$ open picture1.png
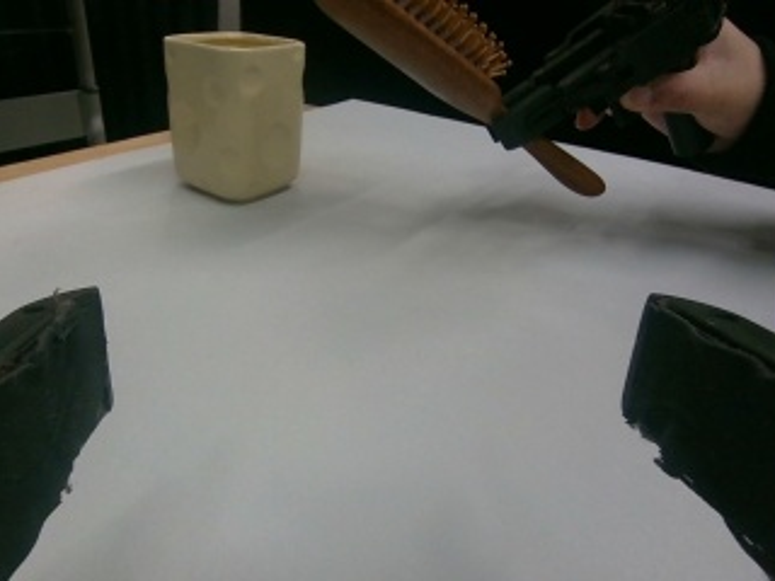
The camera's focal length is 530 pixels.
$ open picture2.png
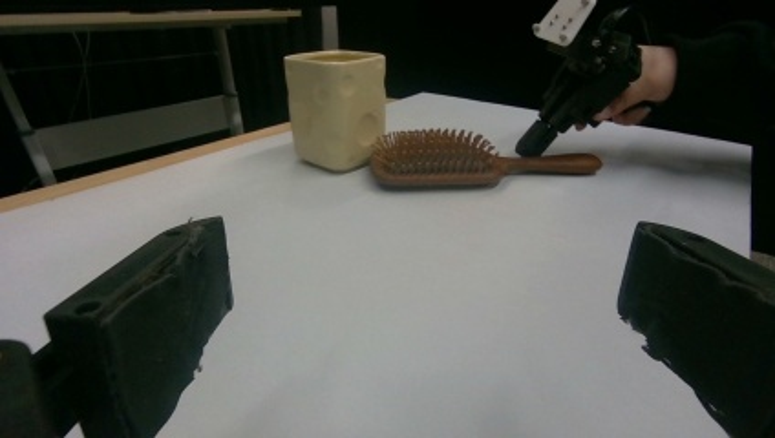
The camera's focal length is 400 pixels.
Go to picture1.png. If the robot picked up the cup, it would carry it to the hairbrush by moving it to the right in the frame.
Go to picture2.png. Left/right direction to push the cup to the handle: right.
